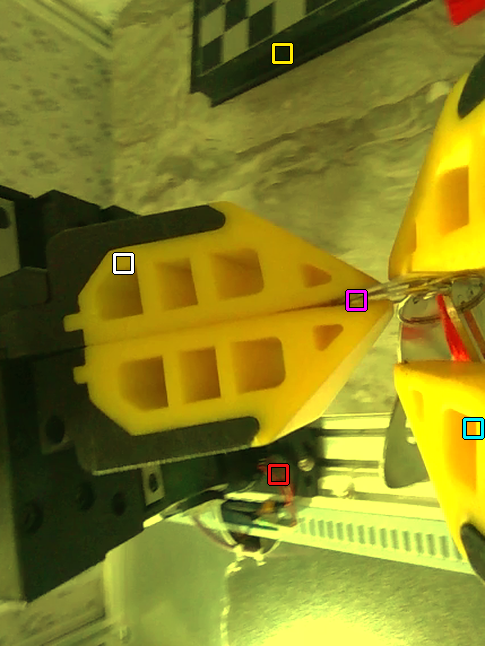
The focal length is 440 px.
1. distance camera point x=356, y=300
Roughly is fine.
Depth: 3 in.
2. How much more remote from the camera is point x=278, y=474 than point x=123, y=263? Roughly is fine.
By about 15 in.
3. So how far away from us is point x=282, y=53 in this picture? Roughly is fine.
Maybe 20 in.
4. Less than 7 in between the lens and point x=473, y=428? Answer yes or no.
yes
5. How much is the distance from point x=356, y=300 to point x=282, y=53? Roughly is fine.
20 in
